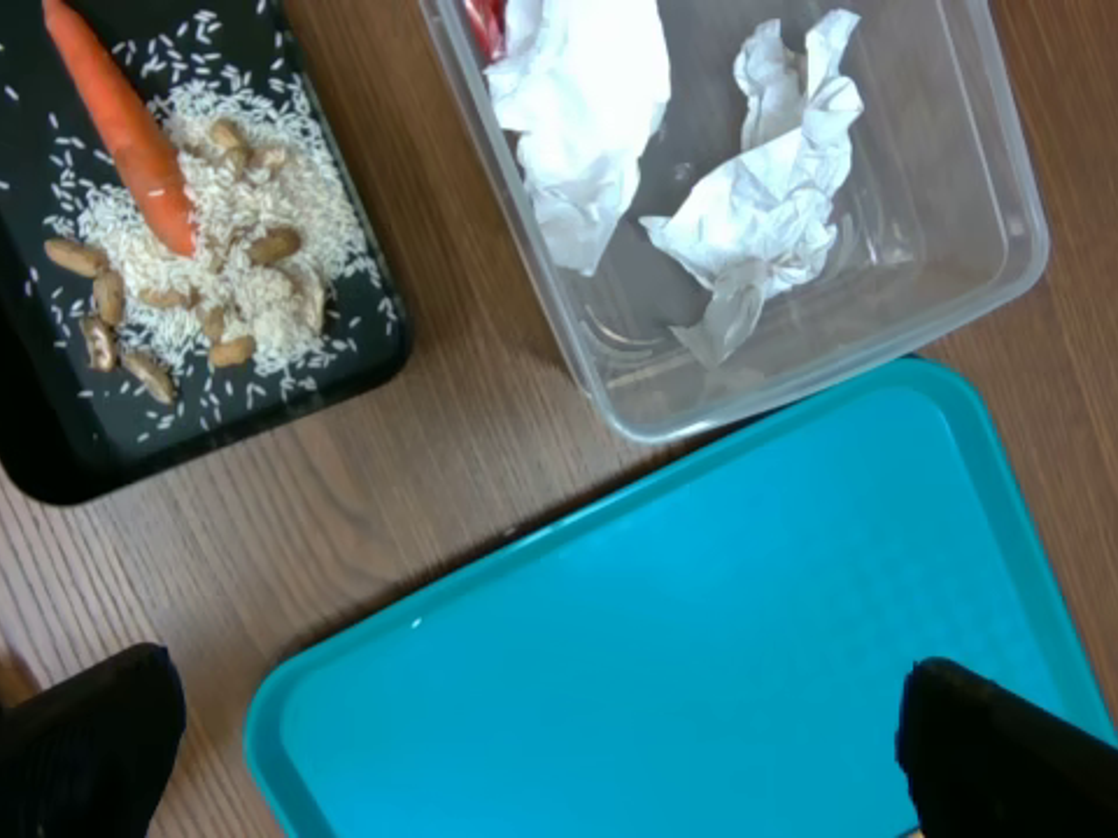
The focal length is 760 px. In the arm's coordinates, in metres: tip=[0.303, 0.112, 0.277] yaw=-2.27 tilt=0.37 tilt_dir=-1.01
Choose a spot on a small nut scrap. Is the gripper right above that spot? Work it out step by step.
Small nut scrap: pixel (138, 361)
Going straight down, the gripper lands at: (474, 427)
Gap right in the picture ≈ -0.156 m
Gap up in the picture ≈ 0.032 m
Picture right, in the arm's axes = (cos(yaw), sin(yaw)) = (cos(-2.27), sin(-2.27)) = (-0.644, -0.765)
Picture up, in the arm's axes = (-sin(yaw), cos(yaw)) = (0.765, -0.644)
Move = gap right * picture right + gap up * picture up = -0.156 * (-0.644, -0.765) + 0.032 * (0.765, -0.644) = (0.125, 0.099) m
New position = tip + move = (0.303, 0.112) + (0.125, 0.099) = (0.428, 0.211) m
Distance to move = sqrt(0.125^2 + 0.099^2) = 0.159 m
Lined up (within 0.02 m)? 0.159 >= 0.02, so no
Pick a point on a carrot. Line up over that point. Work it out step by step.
Carrot: pixel (145, 154)
Going straight down, the gripper lands at: (474, 427)
Gap right in the picture ≈ -0.141 m
Gap up in the picture ≈ 0.122 m
Picture right, in the arm's axes = (cos(yaw), sin(yaw)) = (cos(-2.27), sin(-2.27)) = (-0.644, -0.765)
Picture up, in the arm's axes = (-sin(yaw), cos(yaw)) = (0.765, -0.644)
Move = gap right * picture right + gap up * picture up = -0.141 * (-0.644, -0.765) + 0.122 * (0.765, -0.644) = (0.184, 0.029) m
New position = tip + move = (0.303, 0.112) + (0.184, 0.029) = (0.487, 0.141) m
Distance to move = sqrt(0.184^2 + 0.029^2) = 0.186 m
Lined up before moving (within 0.02 m)? 0.186 >= 0.02, so no
